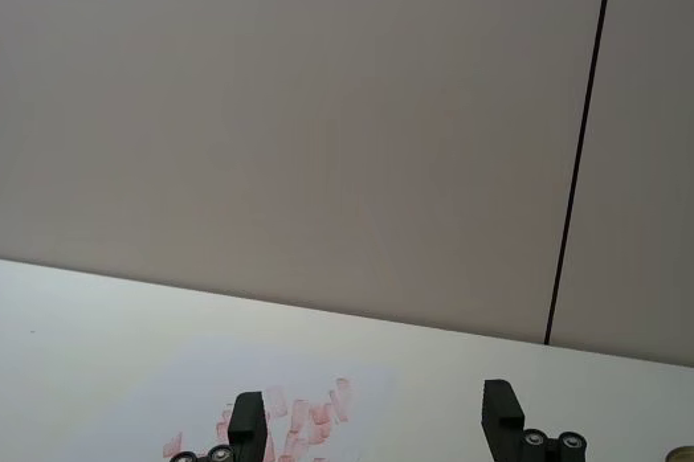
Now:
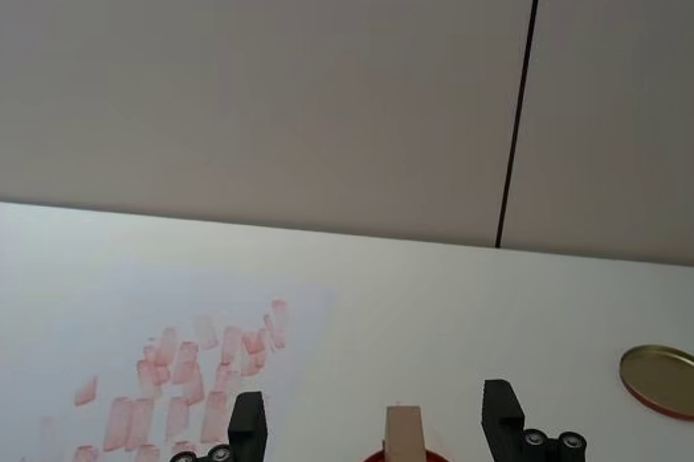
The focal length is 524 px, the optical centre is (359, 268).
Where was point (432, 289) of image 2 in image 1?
[484, 378]
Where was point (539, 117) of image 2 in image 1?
[586, 228]
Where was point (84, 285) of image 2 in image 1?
[172, 352]
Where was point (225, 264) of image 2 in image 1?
[296, 342]
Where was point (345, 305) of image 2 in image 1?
[403, 387]
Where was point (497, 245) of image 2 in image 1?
[546, 342]
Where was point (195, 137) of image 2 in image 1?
[278, 230]
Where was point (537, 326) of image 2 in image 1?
[583, 419]
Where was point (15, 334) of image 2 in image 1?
[113, 390]
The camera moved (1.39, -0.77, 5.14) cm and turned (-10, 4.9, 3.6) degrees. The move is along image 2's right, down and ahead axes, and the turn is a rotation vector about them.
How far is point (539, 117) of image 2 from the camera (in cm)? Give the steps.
Match in image 1: (586, 228)
Lens distortion: small
Without the rotation = (586, 228) rotated by (10, -4.9, -3.6) degrees = (535, 124)
Disparity in y = 124 - 117 = 7 px, too small to triangulate
Depth ≈ 41.9 cm
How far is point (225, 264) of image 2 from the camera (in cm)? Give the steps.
Match in image 1: (296, 342)
Lens distortion: small
Without the rotation = (296, 342) rotated by (10, -4.9, -3.6) degrees = (253, 256)
Disparity in x = 253 - 225 = 28 px
Pixels from centre = 253 - 359 = -106 px
Depth = (focal length × move right - pixels from centre × move ahead) / disparity = (524 × 1.39 - (-106) × 5.14) / 28 = (728.36 - (-544.84)) / 28 = 1273.2 / 28 = 45.5 cm
